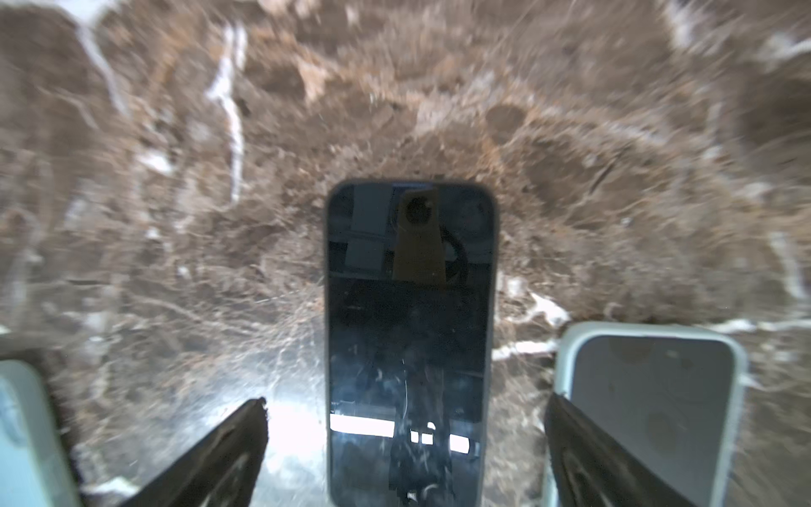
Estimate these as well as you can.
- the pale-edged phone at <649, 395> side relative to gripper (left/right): Right.
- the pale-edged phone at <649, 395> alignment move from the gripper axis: 0.108 m right, then 0.021 m down.
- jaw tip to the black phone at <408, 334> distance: 0.039 m.
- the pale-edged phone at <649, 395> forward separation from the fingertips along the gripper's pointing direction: 0.021 m.
